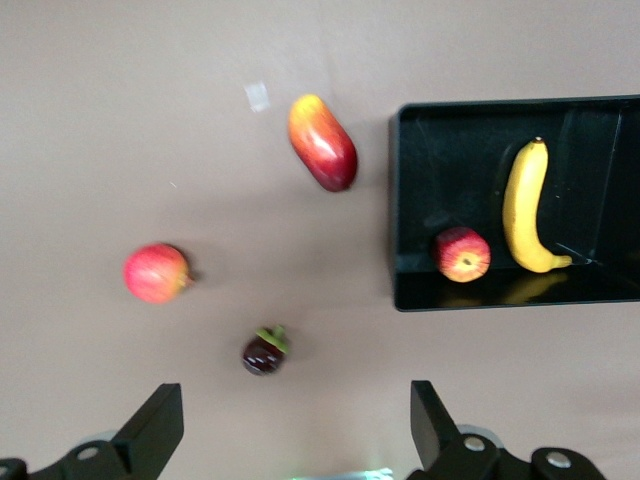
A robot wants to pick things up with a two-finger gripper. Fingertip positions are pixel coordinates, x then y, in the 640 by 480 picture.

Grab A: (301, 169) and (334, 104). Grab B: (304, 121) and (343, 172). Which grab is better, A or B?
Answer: A

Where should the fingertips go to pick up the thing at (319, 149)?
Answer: [[296, 166], [351, 125]]

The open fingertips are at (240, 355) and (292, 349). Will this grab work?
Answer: Yes

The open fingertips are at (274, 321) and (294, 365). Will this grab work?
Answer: No

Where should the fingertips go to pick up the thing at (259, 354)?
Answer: [[237, 344], [291, 354]]

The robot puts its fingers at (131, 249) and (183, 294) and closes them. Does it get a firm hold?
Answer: Yes

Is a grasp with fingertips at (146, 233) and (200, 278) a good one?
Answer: No

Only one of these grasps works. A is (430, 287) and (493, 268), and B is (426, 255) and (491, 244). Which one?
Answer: B

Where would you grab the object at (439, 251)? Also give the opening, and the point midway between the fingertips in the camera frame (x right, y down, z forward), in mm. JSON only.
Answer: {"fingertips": [[425, 256], [492, 246]], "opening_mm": 89, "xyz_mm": [181, 10, 516]}

